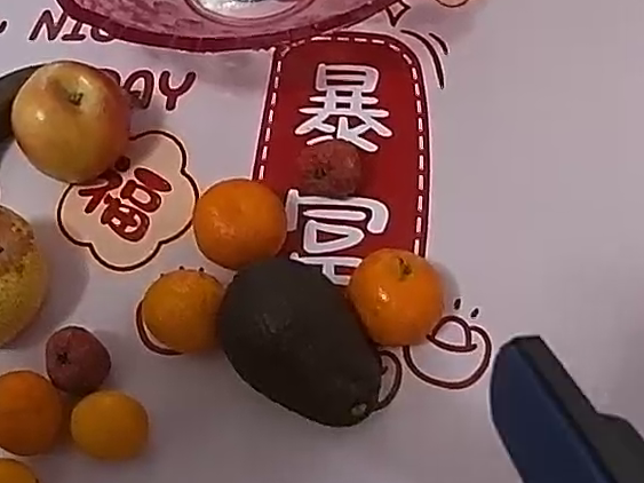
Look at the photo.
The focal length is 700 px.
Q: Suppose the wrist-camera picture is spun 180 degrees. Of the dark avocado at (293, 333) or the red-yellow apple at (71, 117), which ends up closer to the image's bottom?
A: the red-yellow apple
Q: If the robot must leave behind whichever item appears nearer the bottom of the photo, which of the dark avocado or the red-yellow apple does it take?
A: the red-yellow apple
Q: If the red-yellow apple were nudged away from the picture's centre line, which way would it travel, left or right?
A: left
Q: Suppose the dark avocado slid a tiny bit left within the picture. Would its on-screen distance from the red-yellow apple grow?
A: no
